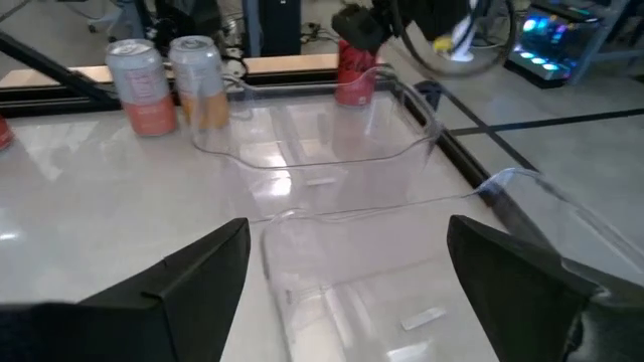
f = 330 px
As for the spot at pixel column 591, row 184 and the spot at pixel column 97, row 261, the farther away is the spot at pixel column 591, row 184.
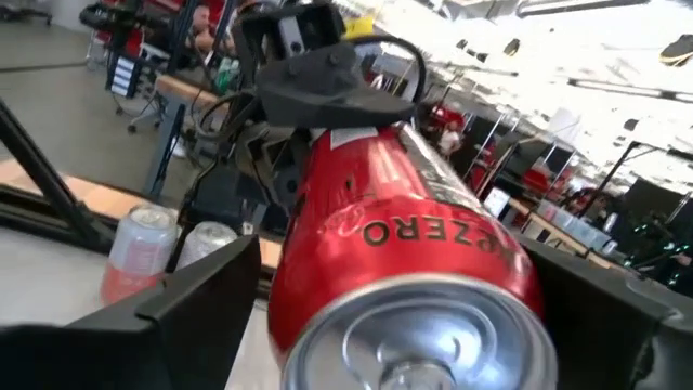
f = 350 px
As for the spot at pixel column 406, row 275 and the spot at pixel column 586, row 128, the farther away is the spot at pixel column 586, row 128.
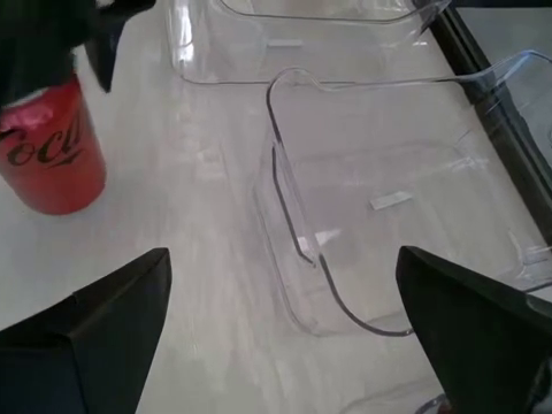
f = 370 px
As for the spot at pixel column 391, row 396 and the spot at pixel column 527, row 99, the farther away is the spot at pixel column 527, row 99.
